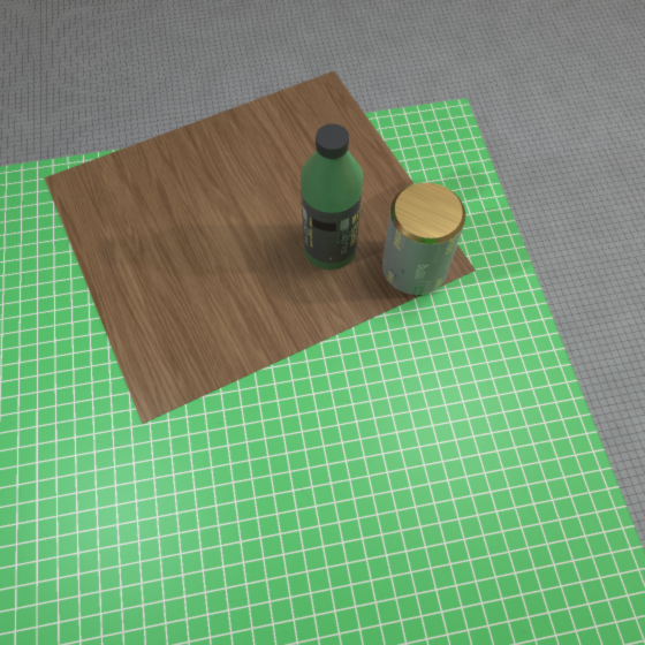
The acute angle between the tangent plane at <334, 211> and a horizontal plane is 90°.
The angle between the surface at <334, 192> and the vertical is 26°.
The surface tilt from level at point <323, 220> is 90°.
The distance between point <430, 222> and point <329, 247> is 0.116 metres.
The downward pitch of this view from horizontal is 64°.
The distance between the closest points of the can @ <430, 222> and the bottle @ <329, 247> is 0.031 metres.
